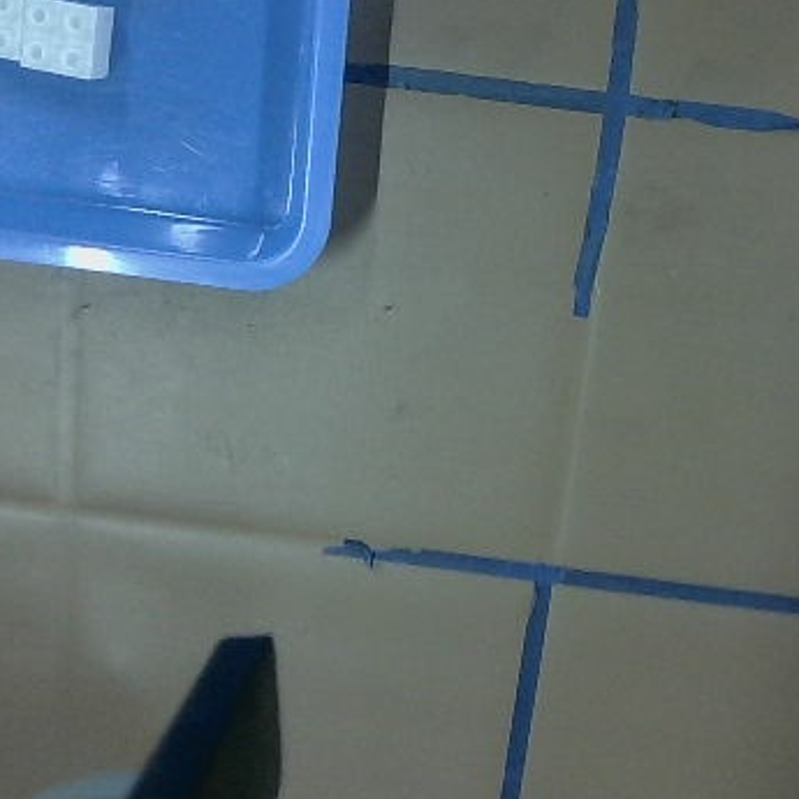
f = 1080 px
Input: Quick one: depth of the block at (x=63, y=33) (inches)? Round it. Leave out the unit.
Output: 19
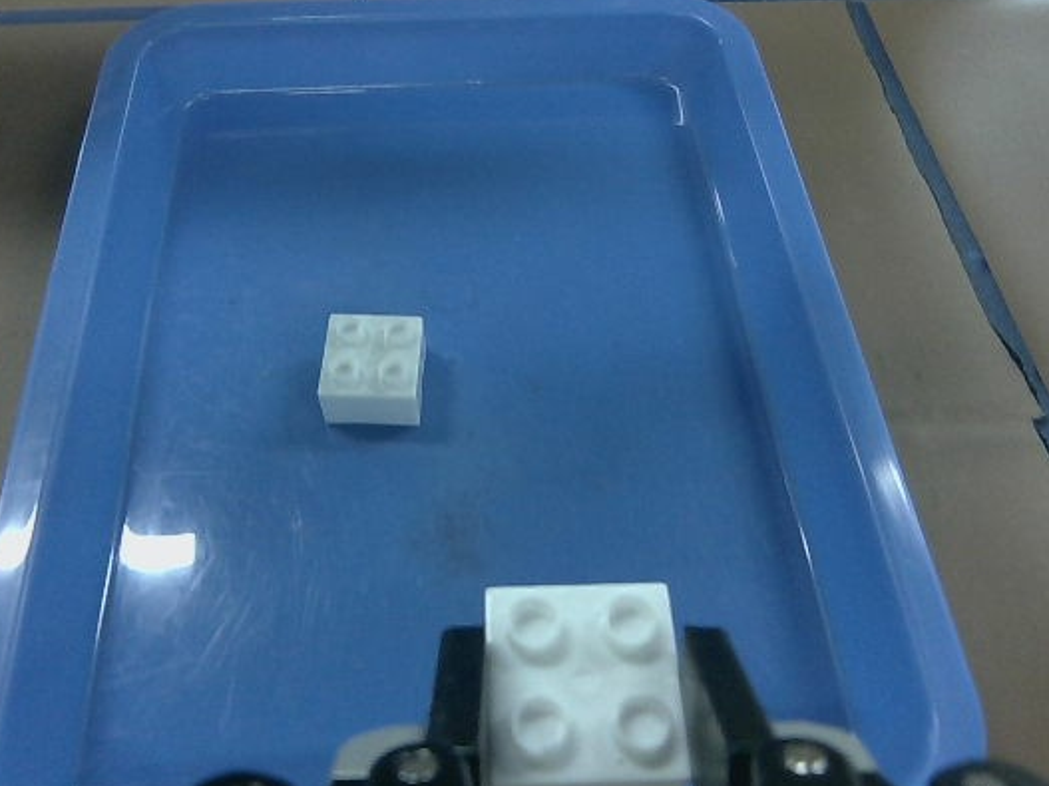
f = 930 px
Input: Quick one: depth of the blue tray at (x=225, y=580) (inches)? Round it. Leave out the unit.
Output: 11
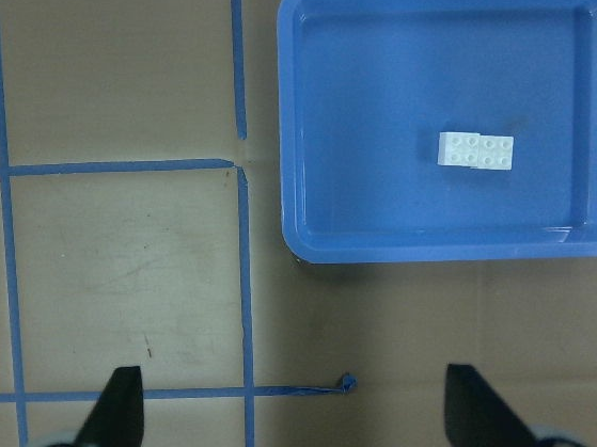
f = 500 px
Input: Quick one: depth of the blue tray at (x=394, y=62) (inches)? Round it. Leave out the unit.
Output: 19
